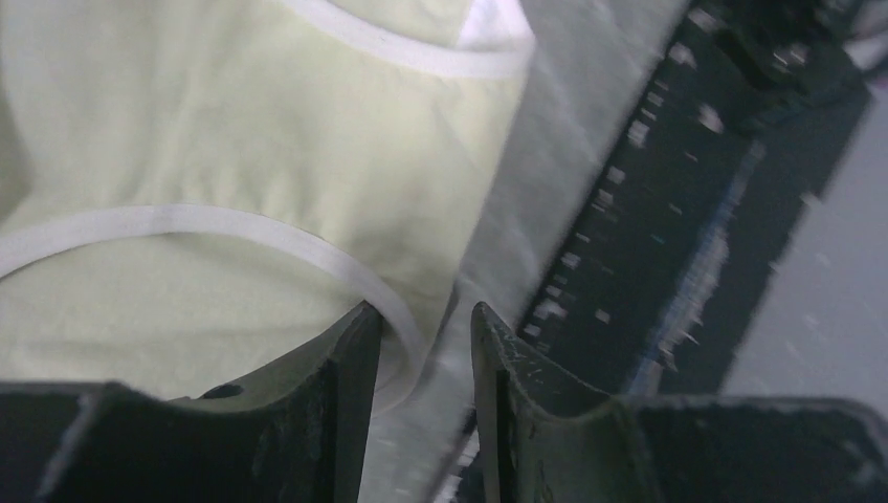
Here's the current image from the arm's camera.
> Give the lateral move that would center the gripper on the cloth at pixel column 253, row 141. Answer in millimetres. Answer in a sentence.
Laterally, the cloth at pixel column 253, row 141 lies away from the gripper tips by 49 millimetres left.
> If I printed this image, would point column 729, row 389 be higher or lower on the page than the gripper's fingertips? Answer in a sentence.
Point column 729, row 389 is lower in the image.
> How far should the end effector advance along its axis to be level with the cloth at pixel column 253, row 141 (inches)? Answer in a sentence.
The gripper's remaining advance to be level with the cloth at pixel column 253, row 141 is 1.1 inches.
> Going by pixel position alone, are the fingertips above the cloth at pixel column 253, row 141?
No.
